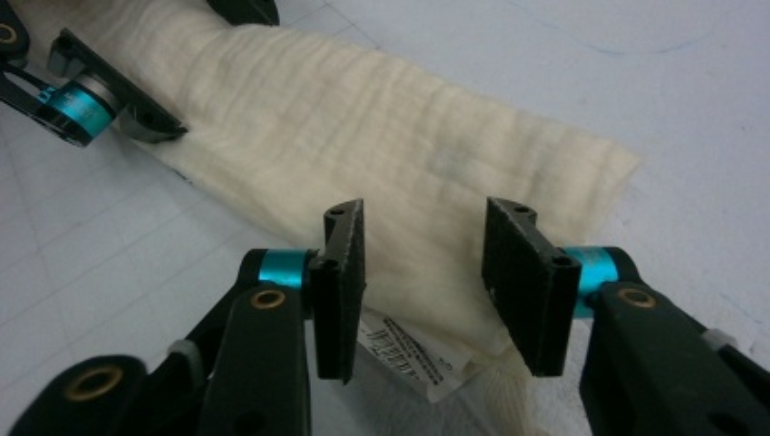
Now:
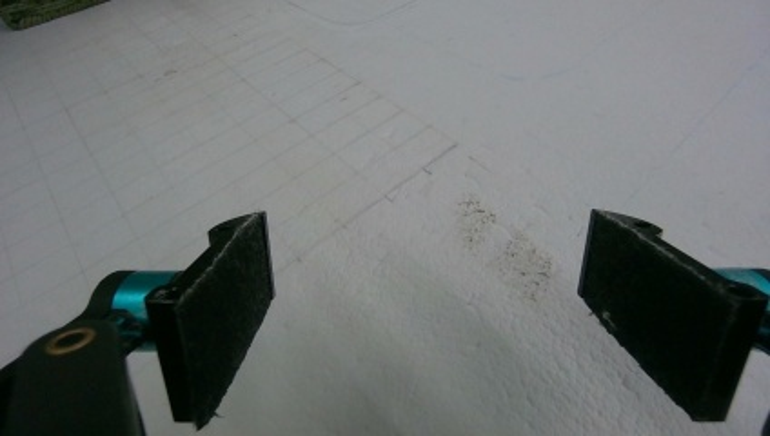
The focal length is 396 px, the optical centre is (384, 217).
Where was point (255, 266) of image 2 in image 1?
on the gripper
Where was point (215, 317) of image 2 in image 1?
on the gripper
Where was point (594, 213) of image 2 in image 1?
on the gripper
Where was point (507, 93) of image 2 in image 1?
[599, 78]
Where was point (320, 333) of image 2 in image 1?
out of view
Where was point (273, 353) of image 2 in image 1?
out of view
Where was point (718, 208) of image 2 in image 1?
out of view
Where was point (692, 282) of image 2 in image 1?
on the gripper
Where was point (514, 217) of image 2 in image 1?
hidden
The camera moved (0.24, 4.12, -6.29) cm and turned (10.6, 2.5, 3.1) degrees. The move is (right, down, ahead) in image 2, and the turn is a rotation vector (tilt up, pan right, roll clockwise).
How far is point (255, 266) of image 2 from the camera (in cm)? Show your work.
Match in image 1: it moves with the camera, so can't triangulate
Depth by eye ~ 9.0 cm
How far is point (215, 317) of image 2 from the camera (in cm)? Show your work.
Match in image 1: it moves with the camera, so can't triangulate
Depth by eye ~ 7.1 cm
